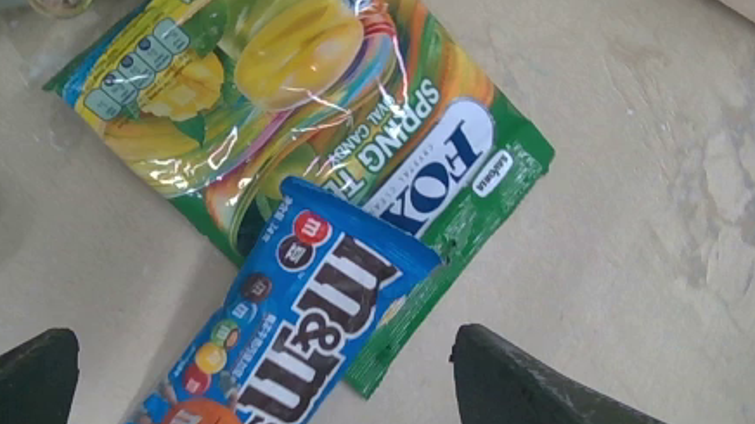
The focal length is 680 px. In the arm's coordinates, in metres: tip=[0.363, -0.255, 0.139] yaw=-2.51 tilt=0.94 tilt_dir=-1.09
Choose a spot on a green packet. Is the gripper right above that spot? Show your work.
Green packet: pixel (286, 57)
Where the gripper would land: (219, 321)
Offset right in the image ≈ 0.021 m
Offset up in the image ≈ 0.093 m
Image right, in the arm's axes = (cos(yaw), sin(yaw)) = (cos(-2.51), sin(-2.51)) = (-0.807, -0.590)
Image up, in the arm's axes = (-sin(yaw), cos(yaw)) = (0.590, -0.807)
Move = offset right * image right + offset up * image up = 0.021 * (-0.807, -0.590) + 0.093 * (0.590, -0.807) = (0.038, -0.087) m
Goal = tip + move = (0.363, -0.255) + (0.038, -0.087) = (0.401, -0.342) m
Distance to move = sqrt(0.038^2 + (-0.087)^2) = 0.095 m
Lined up (within 0.02 m)? 0.095 >= 0.02, so no
